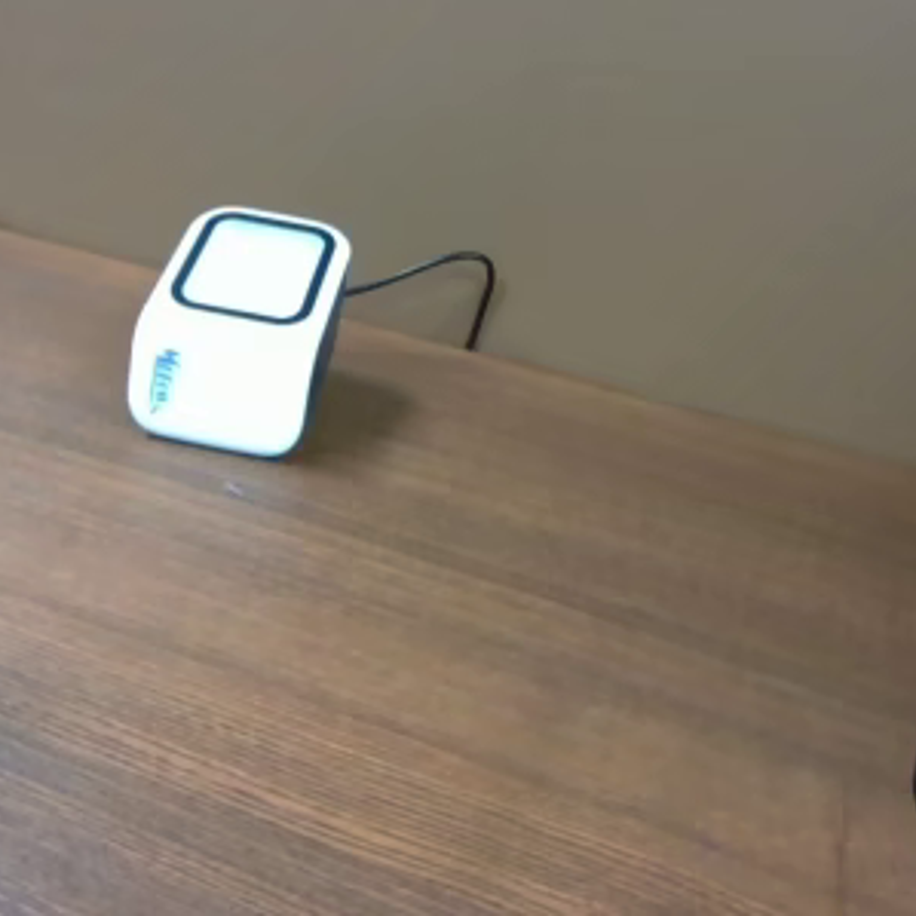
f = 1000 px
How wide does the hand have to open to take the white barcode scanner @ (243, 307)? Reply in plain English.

The white barcode scanner @ (243, 307): about 92 mm.

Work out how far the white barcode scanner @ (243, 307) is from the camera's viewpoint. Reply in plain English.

Around 496 mm.

